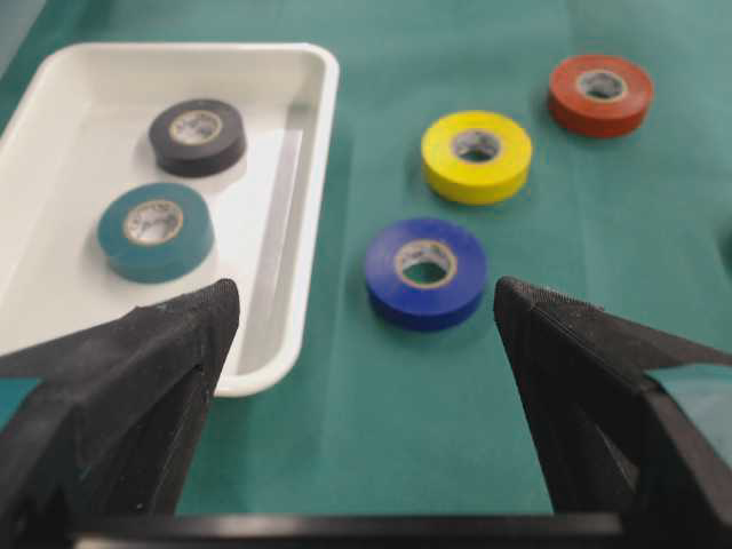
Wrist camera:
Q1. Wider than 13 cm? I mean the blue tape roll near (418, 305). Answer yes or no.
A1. No

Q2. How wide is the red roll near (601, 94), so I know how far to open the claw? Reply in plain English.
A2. The true width of the red roll near (601, 94) is 7.2 cm.

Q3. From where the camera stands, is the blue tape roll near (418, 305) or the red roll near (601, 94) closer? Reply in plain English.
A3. Between the blue tape roll near (418, 305) and the red roll near (601, 94), the one closer to the camera is the blue tape roll.

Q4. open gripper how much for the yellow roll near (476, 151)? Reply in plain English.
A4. The real width of the yellow roll near (476, 151) is roughly 7.2 cm.

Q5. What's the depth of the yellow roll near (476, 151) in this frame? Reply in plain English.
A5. The photo places the yellow roll near (476, 151) at a depth of 52.3 cm.

